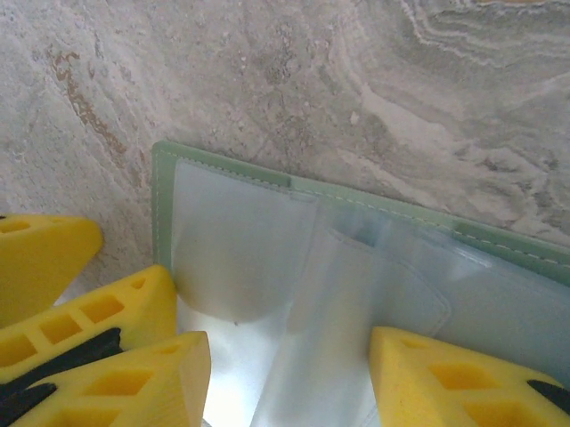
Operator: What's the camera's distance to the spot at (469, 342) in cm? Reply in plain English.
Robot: About 8.4cm.
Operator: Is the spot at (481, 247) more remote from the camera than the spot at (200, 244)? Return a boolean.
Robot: false
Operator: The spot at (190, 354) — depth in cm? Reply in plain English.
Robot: The spot at (190, 354) sits about 7.8cm away.
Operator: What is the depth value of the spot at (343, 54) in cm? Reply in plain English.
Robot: Depth: 9.0cm.
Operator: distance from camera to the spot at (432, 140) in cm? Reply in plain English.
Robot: Roughly 8.2cm from the viewpoint.
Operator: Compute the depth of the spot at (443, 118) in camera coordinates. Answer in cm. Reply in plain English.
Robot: Approximately 8.0cm.
